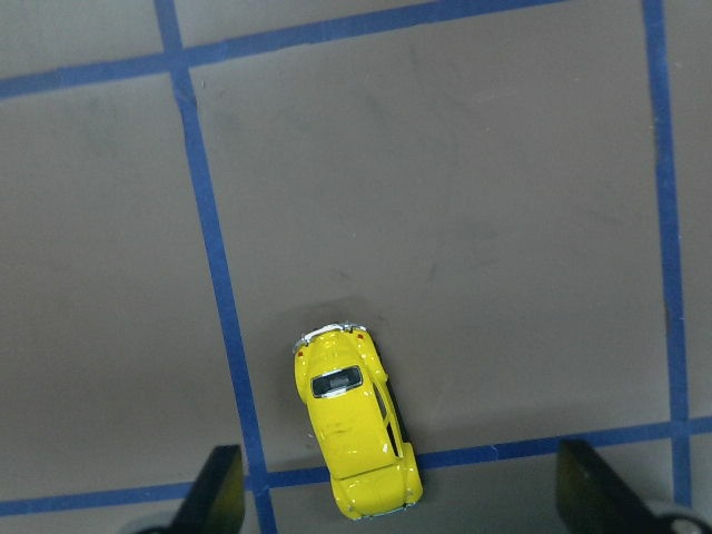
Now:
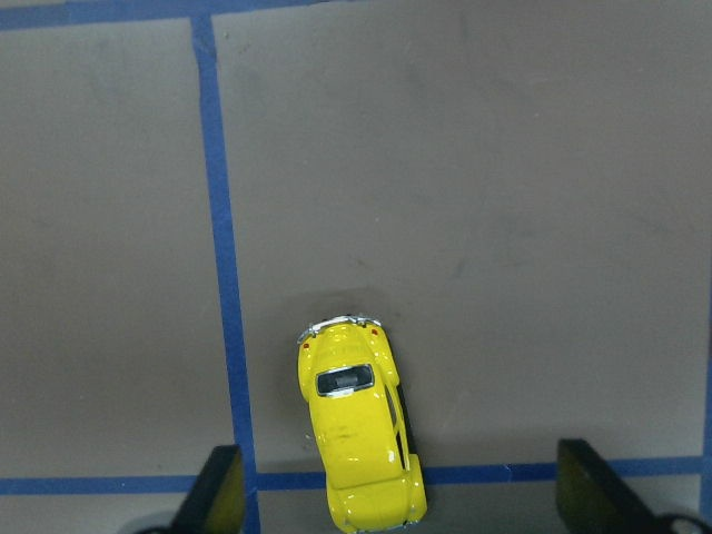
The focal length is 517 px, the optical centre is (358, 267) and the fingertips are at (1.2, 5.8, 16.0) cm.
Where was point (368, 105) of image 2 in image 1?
[336, 134]
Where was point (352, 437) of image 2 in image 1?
[347, 431]
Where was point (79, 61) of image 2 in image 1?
[74, 120]
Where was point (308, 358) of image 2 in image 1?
[303, 365]
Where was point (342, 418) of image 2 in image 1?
[336, 416]
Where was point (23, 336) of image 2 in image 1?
[46, 369]
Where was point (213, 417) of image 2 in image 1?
[223, 426]
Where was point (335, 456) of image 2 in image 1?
[334, 450]
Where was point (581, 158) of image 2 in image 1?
[532, 164]
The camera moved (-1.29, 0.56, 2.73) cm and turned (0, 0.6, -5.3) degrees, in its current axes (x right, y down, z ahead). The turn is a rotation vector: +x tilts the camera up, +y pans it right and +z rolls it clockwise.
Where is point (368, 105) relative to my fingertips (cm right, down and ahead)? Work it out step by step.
Same point in image 1: (336, 134)
Lens distortion: small
Corrected for the turn = (336, 134) rotated by (0, -0.6, 5.3) degrees = (343, 132)
Parallax in y = 132 - 105 = 27 px
Pixels from centre = 132 - 267 = -135 px
Depth = (focal length * move down - pixels from centre * move ahead) / parallax = (517 * 0.56 - (-135) * 2.73) / 27 = (289.52 - (-368.55)) / 27 = 658.07 / 27 = 24.4 cm
Right of the camera = (x - centre x) * depth / focal length = (368 - 358) * 24.4 / 517 = 0.5 cm
Down from the camera = (y - centre y) * depth / focal length = (105 - 267) * 24.4 / 517 = -7.6 cm
From the fingertips = (right, down, depth) - fingertips = (0.5, -7.6, 24.4) - (1.2, 5.8, 16.0) = (-0.7, -13.4, 8.4) cm
Is that point where the fingertips would close? no
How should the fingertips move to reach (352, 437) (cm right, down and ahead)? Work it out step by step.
Same point in image 1: (347, 431)
Lens distortion: small
Corrected for the turn = (347, 431) rotated by (0, -0.6, 5.3) degrees = (326, 429)
Parallax in x = 326 - 352 = -26 px
Pixels from centre = 326 - 358 = -32 px
Depth = (focal length * move right - pixels from centre * move ahead) / parallax = (517 * (-1.29) - (-32) * 2.73) / (-26) = (-666.93 - (-87.36)) / (-26) = -579.57 / (-26) = 22.3 cm
Right of the camera = (x - centre x) * depth / focal length = (352 - 358) * 22.3 / 517 = -0.3 cm
Down from the camera = (y - centre y) * depth / focal length = (437 - 267) * 22.3 / 517 = 7.3 cm
From the fingertips = (right, down, depth) - fingertips = (-0.3, 7.3, 22.3) - (1.2, 5.8, 16.0) = (-1.5, 1.5, 6.3) cm
Is that point where the fingertips would close? no
